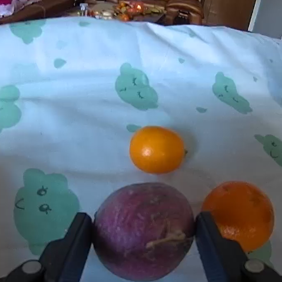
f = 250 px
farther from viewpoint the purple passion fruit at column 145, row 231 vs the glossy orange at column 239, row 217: The glossy orange
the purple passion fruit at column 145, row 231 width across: 4.4 centimetres
